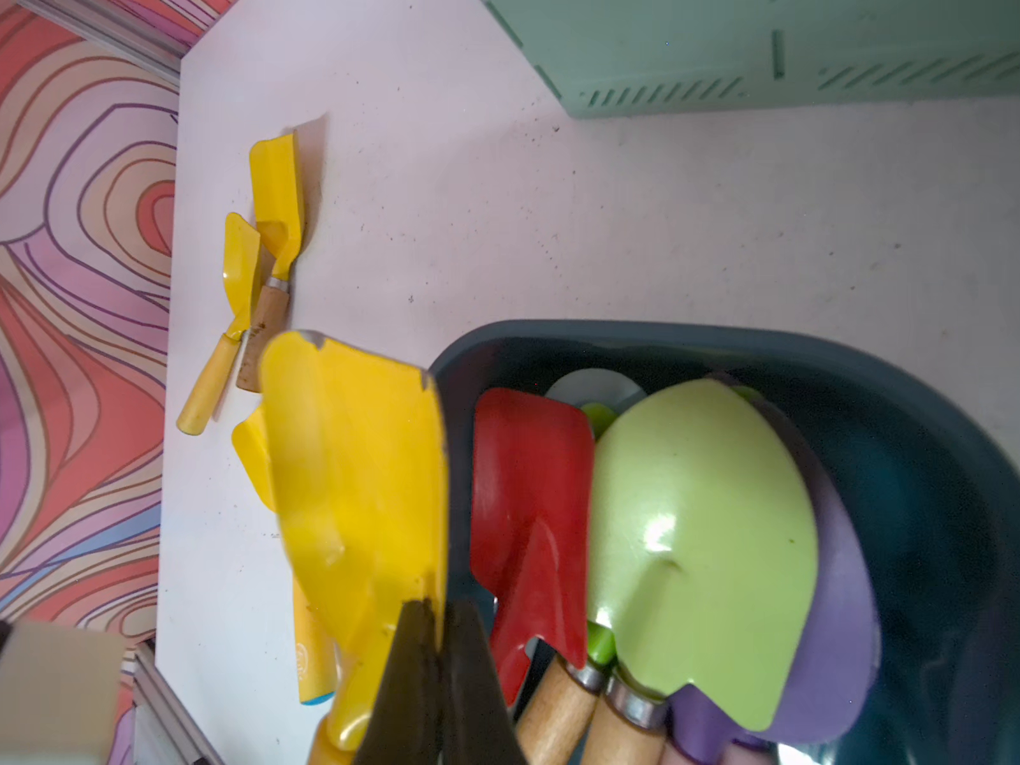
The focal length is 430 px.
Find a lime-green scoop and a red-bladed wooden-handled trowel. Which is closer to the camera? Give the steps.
Lime-green scoop: pixel (697, 530), depth ≈ 13.7 cm
Red-bladed wooden-handled trowel: pixel (524, 503), depth ≈ 18.0 cm
Comparison: 13.7 < 18.0
Closer: lime-green scoop
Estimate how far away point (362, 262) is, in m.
0.307
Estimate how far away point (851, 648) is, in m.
0.119
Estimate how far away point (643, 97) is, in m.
0.173
